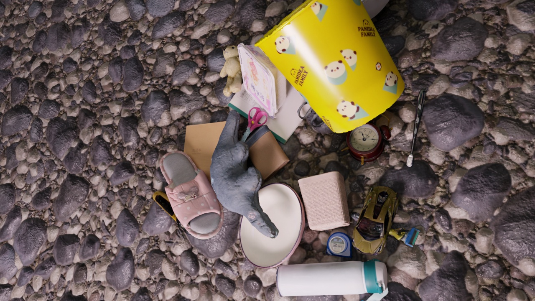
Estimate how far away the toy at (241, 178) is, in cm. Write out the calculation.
Edges: (229, 112), (274, 237)
Real size across the line of sight ~ 31.6 cm
Size in pixels = sqrt((274 - 229)**2 + (237 - 112)**2) = 133 px
Focal length ~ 380 px
Distance = focal length * real size / size in pixels = 380 * 31.6 / 133 = 90.3 cm
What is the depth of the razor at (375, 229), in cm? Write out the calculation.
Edges: (353, 233), (419, 230)
Real size across the line of sight ~ 14.1 cm
Size in pixels = sqrt((419 - 353)**2 + (233 - 230)**2) = 66 px
Distance = focal length * real size / size in pixels = 380 * 14.1 / 66 = 81.2 cm
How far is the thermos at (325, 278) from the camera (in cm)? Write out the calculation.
Edges: (276, 282), (387, 276)
Real size across the line of sight ~ 23.2 cm
Size in pixels = sqrt((387 - 276)**2 + (282 - 276)**2) = 111 px
Distance = focal length * real size / size in pixels = 380 * 23.2 / 111 = 79.4 cm
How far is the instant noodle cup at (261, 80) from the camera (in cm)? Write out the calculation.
Edges: (237, 48), (283, 103)
Real size across the line of sight ~ 17.3 cm
Size in pixels = sqrt((283 - 237)**2 + (103 - 48)**2) = 72 px
Distance = focal length * real size / size in pixels = 380 * 17.3 / 72 = 91.3 cm
